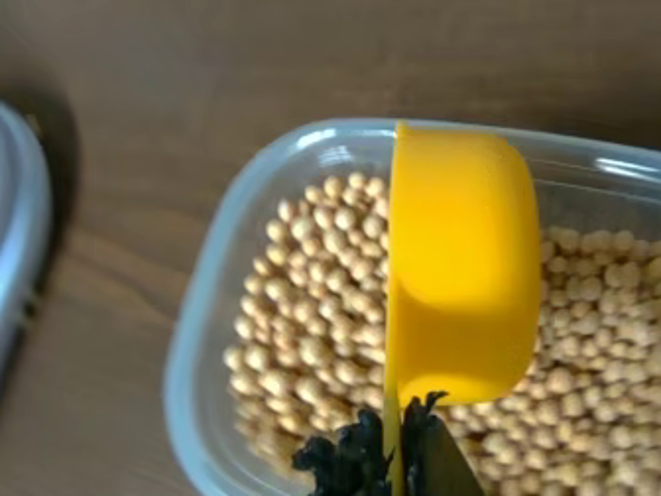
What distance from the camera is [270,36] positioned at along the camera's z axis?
30.8 cm

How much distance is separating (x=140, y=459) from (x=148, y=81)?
0.185 metres

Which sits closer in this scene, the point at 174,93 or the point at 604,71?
the point at 604,71

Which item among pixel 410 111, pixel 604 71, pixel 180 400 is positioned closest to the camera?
pixel 180 400

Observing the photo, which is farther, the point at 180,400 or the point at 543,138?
the point at 180,400

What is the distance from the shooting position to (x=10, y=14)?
40.2cm

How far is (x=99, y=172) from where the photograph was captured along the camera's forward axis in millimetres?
332

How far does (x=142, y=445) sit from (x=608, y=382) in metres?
0.196

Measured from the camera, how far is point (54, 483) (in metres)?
0.291

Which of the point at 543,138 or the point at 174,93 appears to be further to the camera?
the point at 174,93

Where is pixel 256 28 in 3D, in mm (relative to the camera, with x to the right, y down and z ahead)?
(-35, -107, 313)

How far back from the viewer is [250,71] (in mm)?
307

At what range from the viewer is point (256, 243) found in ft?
0.660

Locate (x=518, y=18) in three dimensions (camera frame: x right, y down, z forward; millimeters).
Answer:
(77, -93, 254)

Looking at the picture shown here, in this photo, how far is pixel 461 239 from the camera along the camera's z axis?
12.1 centimetres

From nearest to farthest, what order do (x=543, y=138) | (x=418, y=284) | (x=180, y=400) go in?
1. (x=418, y=284)
2. (x=543, y=138)
3. (x=180, y=400)

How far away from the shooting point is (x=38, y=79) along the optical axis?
37.3cm

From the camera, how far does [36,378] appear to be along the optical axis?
312 millimetres

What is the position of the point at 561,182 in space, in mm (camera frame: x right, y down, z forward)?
(63, -18, 170)

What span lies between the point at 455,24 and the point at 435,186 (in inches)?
6.43

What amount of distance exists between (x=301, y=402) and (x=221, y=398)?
2.4cm

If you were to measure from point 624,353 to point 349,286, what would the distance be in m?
0.081
